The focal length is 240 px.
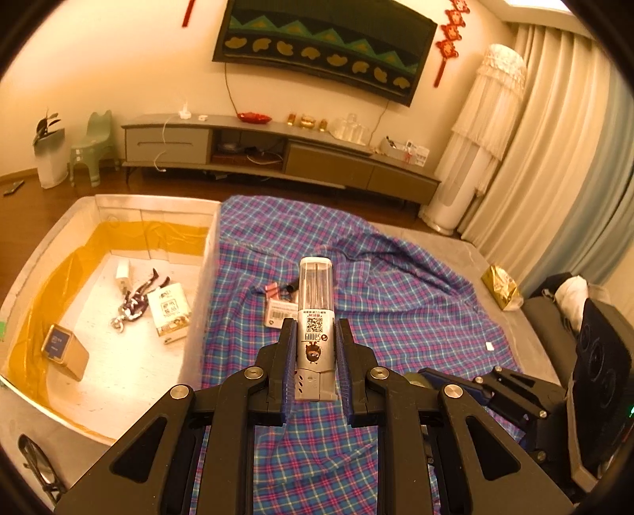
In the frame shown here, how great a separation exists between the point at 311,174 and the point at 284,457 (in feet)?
4.916

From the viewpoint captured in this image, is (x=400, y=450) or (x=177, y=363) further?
(x=177, y=363)

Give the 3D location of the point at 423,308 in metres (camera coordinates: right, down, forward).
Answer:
(0.196, 0.092, 0.415)

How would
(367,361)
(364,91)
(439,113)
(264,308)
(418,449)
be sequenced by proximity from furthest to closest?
(439,113), (364,91), (264,308), (367,361), (418,449)

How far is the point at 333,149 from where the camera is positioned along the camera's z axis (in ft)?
4.682

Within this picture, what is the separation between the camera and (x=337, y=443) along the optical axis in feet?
0.729

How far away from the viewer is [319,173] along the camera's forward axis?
1.499 metres

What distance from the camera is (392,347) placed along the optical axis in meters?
0.343

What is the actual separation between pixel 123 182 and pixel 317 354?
192.4 cm

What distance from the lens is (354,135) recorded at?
5.088 feet

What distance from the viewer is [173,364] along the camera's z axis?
0.783ft

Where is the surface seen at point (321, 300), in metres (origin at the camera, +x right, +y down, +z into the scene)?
(0.003, 0.022, 0.127)

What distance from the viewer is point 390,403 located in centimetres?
6.2

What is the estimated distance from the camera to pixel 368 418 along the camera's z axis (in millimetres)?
64

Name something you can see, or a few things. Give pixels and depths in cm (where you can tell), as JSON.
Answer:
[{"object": "small tin", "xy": [63, 348]}, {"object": "white box", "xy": [206, 277]}, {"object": "card pack", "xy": [168, 310], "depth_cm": 26.5}, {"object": "plaid cloth", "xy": [396, 301], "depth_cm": 43.1}, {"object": "gold packet", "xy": [500, 285], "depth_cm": 53.7}, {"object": "low TV cabinet", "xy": [277, 154], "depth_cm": 159.3}]

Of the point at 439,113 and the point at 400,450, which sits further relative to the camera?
the point at 439,113

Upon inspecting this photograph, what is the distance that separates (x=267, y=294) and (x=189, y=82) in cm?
171.2

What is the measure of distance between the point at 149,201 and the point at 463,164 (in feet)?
6.404
